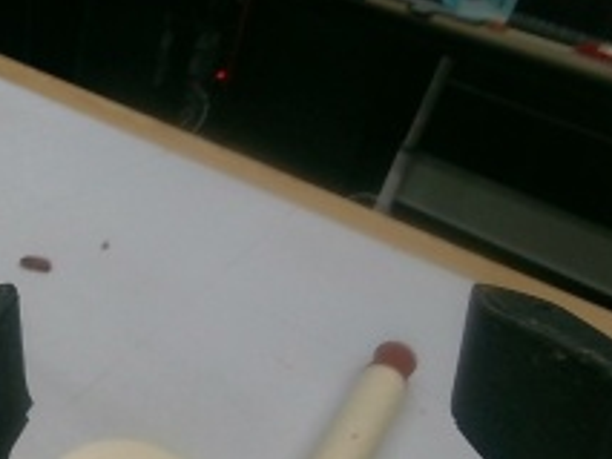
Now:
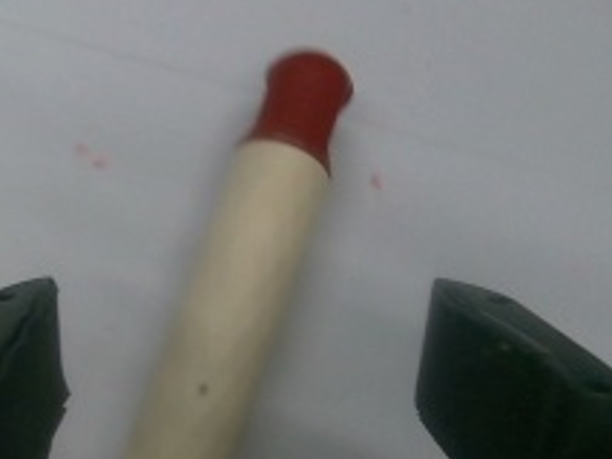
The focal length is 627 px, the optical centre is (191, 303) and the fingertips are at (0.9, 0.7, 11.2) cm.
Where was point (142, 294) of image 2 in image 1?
[307, 417]
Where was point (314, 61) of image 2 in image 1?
[402, 343]
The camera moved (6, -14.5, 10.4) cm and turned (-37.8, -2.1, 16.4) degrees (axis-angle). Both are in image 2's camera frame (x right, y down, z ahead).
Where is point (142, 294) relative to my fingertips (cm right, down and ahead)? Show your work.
Match in image 1: (307, 417)
Lens distortion: small
Without the rotation = (307, 417) rotated by (37.8, 2.1, -16.4) degrees = (313, -68)
Parallax in y = -68 - 294 = -362 px
Pixels from centre = -68 - 303 = -371 px
Depth = (focal length * move down - pixels from centre * move ahead) / parallax = (627 * (-14.5) - (-371) * 10.4) / (-362) = (-9091.5 - (-3858.4)) / (-362) = -5233.1 / (-362) = 14.5 cm
Right of the camera = (x - centre x) * depth / focal length = (142 - 191) * 14.5 / 627 = -1.1 cm
Down from the camera = (y - centre y) * depth / focal length = (294 - 303) * 14.5 / 627 = -0.2 cm
From the fingertips = (right, down, depth) - fingertips = (-1.1, -0.2, 14.5) - (0.9, 0.7, 11.2) = (-2.0, -0.9, 3.3) cm
Would the fingertips close on that exact spot? no
